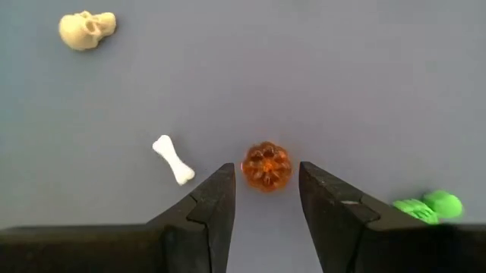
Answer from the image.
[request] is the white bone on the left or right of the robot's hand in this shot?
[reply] left
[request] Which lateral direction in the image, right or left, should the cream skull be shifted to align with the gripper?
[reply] right
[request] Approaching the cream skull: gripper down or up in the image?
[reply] up
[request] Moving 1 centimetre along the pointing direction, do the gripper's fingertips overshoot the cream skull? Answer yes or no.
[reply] no
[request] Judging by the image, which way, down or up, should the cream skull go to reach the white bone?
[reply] down
